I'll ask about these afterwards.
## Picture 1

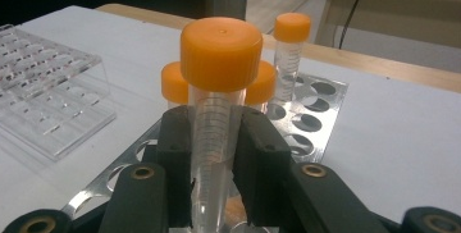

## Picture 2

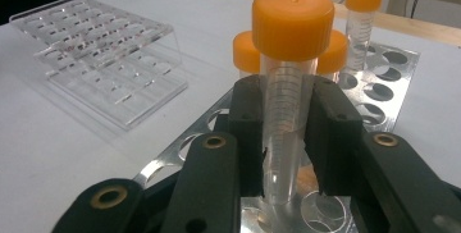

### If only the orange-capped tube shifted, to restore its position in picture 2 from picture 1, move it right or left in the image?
right

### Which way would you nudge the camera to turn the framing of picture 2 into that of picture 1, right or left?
right

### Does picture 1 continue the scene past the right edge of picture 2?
yes

